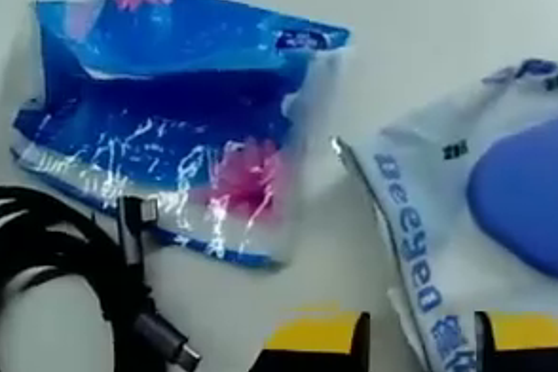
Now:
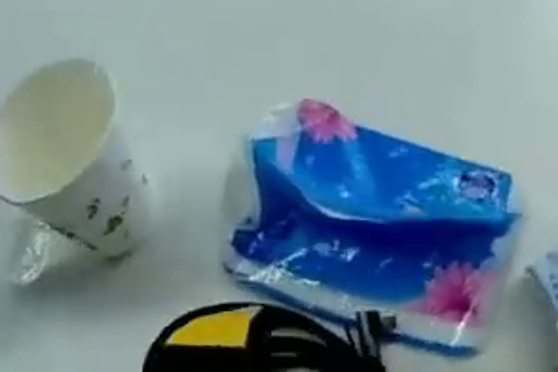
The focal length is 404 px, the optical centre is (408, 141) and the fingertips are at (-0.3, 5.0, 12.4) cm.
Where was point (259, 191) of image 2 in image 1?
[43, 63]
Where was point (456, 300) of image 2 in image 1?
[249, 191]
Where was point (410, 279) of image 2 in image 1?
[193, 160]
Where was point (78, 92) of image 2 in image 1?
out of view
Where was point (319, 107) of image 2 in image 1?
out of view
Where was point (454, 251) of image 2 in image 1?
[250, 123]
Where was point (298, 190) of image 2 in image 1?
[75, 56]
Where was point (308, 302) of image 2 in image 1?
[87, 193]
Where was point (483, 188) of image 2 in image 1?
[305, 45]
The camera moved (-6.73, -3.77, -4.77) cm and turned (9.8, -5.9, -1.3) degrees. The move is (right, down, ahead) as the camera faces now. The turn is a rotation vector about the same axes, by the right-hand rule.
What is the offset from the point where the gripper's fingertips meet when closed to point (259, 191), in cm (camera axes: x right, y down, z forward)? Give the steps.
In image 1: (43, 63)
Lens distortion: too large to triangulate
Estimated depth: about 17.9 cm
Right of the camera: about -7.0 cm
Down from the camera: about 2.3 cm
From the fingertips = (right, down, depth) - fingertips = (-7.0, 2.3, 17.9) - (-0.3, 5.0, 12.4) = (-6.7, -2.7, 5.5) cm
If I closed now, would that point be between the fingertips? no
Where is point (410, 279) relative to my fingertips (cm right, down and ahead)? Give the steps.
In image 1: (193, 160)
Lens distortion: too large to triangulate
Estimated depth: about 18.7 cm
Right of the camera: about 0.1 cm
Down from the camera: about 6.7 cm
From the fingertips = (right, down, depth) - fingertips = (0.1, 6.7, 18.7) - (-0.3, 5.0, 12.4) = (0.4, 1.7, 6.3) cm
If I closed now, would that point be between the fingertips? no
